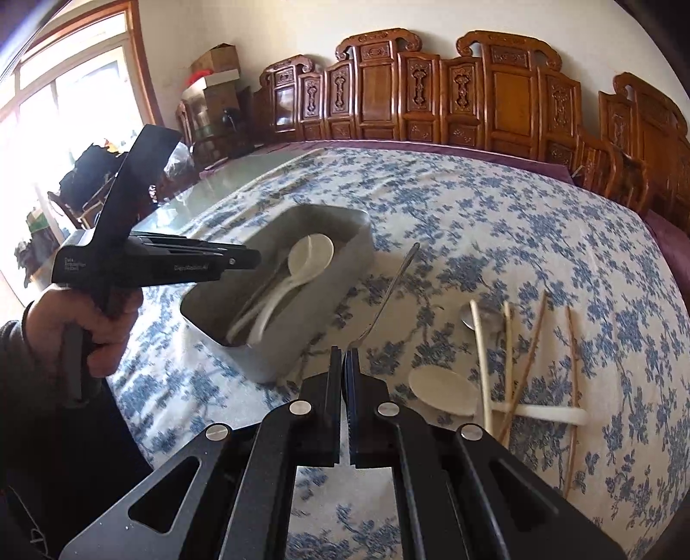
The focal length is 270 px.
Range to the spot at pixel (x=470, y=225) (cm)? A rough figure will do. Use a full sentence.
In camera coordinates, the spot at pixel (x=470, y=225) has a depth of 34cm.
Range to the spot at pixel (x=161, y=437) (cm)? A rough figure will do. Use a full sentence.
In camera coordinates, the spot at pixel (x=161, y=437) has a depth of 17cm.
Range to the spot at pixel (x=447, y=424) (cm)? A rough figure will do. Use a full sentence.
In camera coordinates, the spot at pixel (x=447, y=424) has a depth of 16cm.
